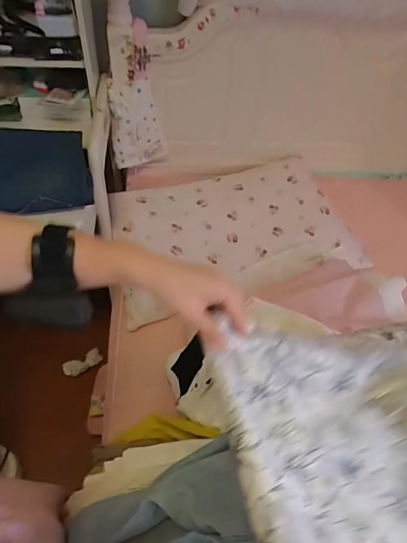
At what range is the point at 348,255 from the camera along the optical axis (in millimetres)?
1097

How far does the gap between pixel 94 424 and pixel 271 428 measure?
1013 millimetres

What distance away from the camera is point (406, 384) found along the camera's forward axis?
509mm

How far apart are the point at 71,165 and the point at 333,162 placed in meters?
0.84

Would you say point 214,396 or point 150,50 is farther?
point 150,50

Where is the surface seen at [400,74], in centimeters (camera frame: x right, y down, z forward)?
(54.4, -54.2, 109.9)

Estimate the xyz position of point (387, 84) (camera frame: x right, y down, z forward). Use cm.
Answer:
(51.7, -52.6, 111.9)

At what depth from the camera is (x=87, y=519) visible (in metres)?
0.69

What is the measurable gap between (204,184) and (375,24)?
0.60m

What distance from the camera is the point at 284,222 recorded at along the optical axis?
44.72 inches

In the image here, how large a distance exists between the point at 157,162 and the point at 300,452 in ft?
3.44

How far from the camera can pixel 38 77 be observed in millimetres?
1131

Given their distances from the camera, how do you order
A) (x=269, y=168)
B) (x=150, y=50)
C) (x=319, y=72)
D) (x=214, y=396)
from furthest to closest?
(x=269, y=168) → (x=319, y=72) → (x=150, y=50) → (x=214, y=396)

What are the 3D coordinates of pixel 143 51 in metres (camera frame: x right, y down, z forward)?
(-0.148, -0.540, 0.982)

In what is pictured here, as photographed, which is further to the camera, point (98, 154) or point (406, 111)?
point (406, 111)

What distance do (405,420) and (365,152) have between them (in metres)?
1.01

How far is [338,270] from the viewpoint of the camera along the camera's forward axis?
96.4 centimetres

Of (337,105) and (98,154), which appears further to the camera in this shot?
(337,105)

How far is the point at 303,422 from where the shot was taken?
0.42 meters

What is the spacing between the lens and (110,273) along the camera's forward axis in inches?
14.89

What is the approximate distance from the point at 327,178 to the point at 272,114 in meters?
0.28

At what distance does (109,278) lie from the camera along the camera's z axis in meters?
0.38

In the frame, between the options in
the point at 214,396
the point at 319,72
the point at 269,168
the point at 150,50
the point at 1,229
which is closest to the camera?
the point at 1,229
